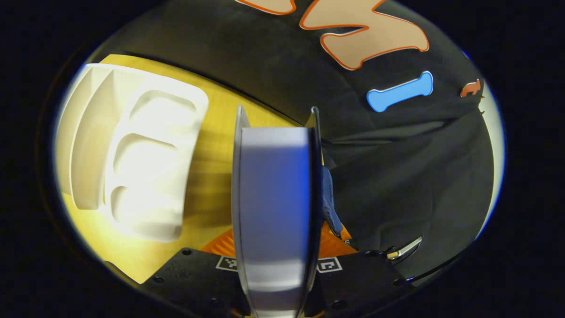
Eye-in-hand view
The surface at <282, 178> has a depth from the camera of 8 cm.
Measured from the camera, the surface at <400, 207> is 57 cm away.
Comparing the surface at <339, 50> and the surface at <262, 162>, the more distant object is the surface at <339, 50>.
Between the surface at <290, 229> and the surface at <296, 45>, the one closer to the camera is the surface at <290, 229>.
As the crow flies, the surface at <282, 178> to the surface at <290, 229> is 3 cm.
